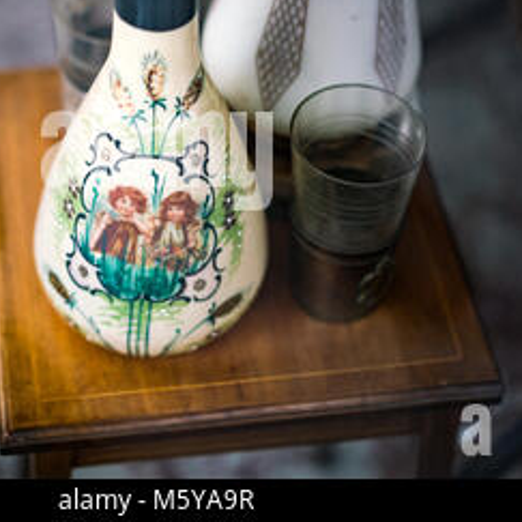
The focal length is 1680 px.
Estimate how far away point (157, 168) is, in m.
0.841
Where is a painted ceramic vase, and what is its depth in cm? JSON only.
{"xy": [151, 149], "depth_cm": 83.7}
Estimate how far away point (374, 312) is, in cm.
97.1
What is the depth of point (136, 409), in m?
0.923
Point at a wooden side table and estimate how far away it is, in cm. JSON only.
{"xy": [235, 368], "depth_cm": 94.0}
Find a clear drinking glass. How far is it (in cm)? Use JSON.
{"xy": [351, 194], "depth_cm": 87.7}
